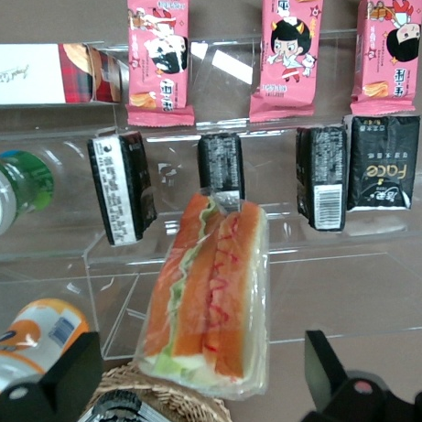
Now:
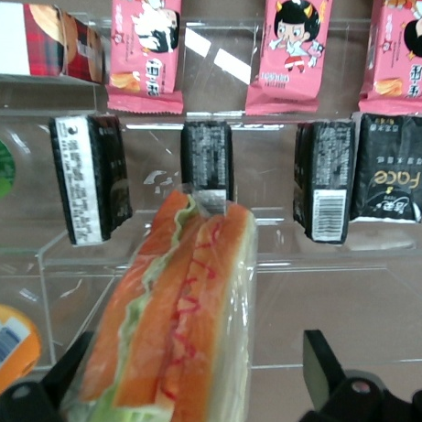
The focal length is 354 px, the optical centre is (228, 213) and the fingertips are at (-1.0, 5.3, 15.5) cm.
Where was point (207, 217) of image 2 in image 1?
[225, 214]
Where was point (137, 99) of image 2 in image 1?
[153, 114]
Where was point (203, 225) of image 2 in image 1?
[223, 221]
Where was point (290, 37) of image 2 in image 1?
[286, 52]
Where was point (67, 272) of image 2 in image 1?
[105, 268]
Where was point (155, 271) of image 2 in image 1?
[188, 260]
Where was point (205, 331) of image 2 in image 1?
[234, 302]
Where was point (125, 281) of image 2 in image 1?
[166, 269]
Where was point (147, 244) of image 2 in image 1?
[179, 239]
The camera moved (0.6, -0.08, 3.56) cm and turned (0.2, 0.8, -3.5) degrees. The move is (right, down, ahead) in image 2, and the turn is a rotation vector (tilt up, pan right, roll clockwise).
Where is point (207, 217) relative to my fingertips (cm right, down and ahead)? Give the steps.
Same point in image 1: (225, 214)
Lens distortion: small
With the camera's turn undone = (225, 214) rotated by (-0.2, -0.8, 3.5) degrees = (220, 215)
Disparity in x = 220 - 207 = 13 px
Pixels from centre = 220 - 228 = -8 px
Depth = (focal length × move right - pixels from centre × move ahead) / disparity = (354 × 0.6 - (-8) × 3.56) / 13 = (212.4 - (-28.48)) / 13 = 240.88 / 13 = 18.5 cm
Right of the camera = (x - centre x) × depth / focal length = (207 - 228) × 18.5 / 354 = -1.1 cm
Down from the camera = (y - centre y) × depth / focal length = (217 - 213) × 18.5 / 354 = 0.2 cm
From the fingertips = (right, down, depth) - fingertips = (-1.1, 0.2, 18.5) - (-1.0, 5.3, 15.5) = (-0.1, -5.1, 3.0) cm
If I closed now, would that point be between the fingertips? no
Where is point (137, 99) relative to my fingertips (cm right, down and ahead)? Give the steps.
Same point in image 1: (153, 114)
Lens distortion: small
With the camera's turn undone = (153, 114) rotated by (-0.2, -0.8, 3.5) degrees = (154, 110)
Disparity in x = 154 - 137 = 17 px
Pixels from centre = 154 - 228 = -74 px
Depth = (focal length × move right - pixels from centre × move ahead) / disparity = (354 × 0.6 - (-74) × 3.56) / 17 = (212.4 - (-263.44)) / 17 = 475.84 / 17 = 28.0 cm
Right of the camera = (x - centre x) × depth / focal length = (137 - 228) × 28.0 / 354 = -7.2 cm
Down from the camera = (y - centre y) × depth / focal length = (99 - 213) × 28.0 / 354 = -9.0 cm
From the fingertips = (right, down, depth) - fingertips = (-7.2, -9.0, 28.0) - (-1.0, 5.3, 15.5) = (-6.2, -14.3, 12.5) cm
If I closed now, would that point be between the fingertips? no
